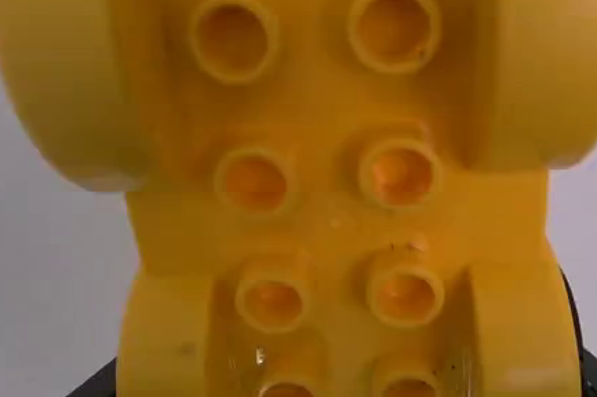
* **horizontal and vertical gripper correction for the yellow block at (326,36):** left 0.3 cm; up 5.7 cm
